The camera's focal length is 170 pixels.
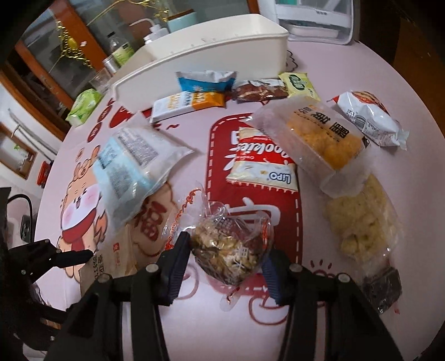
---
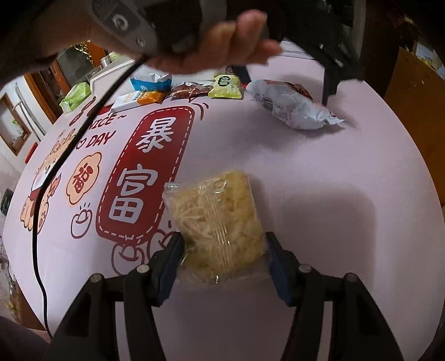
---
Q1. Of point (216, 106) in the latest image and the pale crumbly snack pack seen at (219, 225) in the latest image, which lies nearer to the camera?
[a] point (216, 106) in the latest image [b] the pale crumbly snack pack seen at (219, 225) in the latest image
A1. b

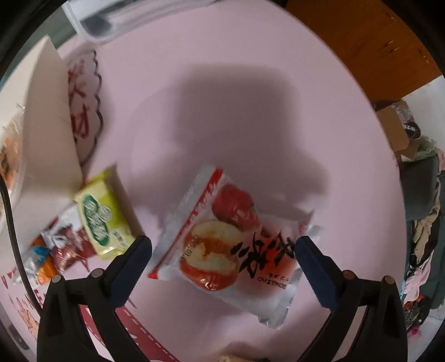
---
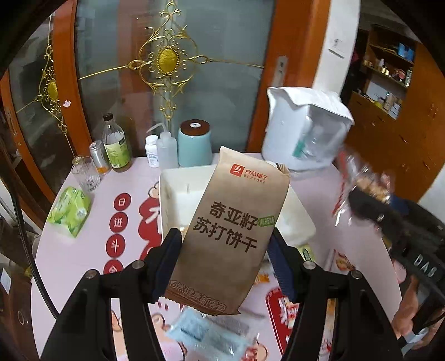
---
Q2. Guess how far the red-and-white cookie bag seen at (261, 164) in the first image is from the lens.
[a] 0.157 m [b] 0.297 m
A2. a

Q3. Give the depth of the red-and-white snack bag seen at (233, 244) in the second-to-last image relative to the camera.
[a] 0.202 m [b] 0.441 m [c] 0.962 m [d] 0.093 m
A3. d

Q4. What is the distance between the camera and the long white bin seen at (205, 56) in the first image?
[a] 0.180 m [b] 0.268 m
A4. a

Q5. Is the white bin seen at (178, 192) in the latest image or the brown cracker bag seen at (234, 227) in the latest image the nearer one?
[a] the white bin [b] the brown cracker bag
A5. b

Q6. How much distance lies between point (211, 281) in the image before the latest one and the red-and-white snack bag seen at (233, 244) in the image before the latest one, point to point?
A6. 0.024 m.

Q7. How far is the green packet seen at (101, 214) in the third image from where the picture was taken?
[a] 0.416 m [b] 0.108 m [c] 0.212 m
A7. b

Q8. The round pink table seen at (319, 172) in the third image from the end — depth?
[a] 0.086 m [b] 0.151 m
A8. b

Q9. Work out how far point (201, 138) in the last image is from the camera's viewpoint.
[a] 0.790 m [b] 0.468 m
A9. b

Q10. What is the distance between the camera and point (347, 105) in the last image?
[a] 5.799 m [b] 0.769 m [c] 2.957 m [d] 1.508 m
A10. d

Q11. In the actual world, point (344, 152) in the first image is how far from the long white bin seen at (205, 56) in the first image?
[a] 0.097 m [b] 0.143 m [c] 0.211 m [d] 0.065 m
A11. c

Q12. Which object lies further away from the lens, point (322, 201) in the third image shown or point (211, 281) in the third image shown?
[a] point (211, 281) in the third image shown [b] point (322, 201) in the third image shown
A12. b

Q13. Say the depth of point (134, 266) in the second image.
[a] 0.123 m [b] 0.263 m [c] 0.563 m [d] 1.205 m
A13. a

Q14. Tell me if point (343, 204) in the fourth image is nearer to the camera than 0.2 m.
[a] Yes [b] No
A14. a

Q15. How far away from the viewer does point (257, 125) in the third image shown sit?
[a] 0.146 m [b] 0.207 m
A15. a

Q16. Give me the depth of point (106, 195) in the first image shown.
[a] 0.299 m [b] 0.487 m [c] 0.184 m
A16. c

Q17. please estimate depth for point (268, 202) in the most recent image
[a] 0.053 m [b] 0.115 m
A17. b

